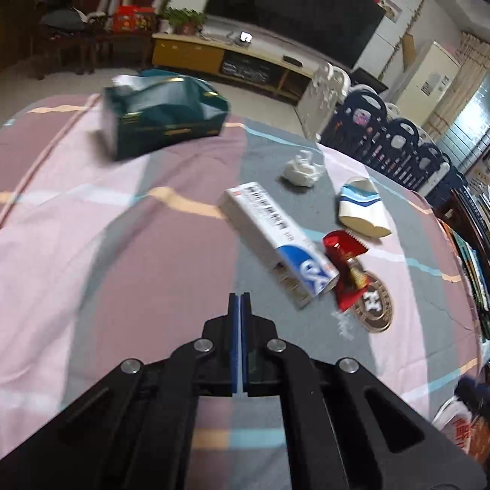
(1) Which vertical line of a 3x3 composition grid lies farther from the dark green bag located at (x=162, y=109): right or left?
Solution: Right
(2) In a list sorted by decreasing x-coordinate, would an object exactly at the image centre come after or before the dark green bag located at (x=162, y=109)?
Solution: Before
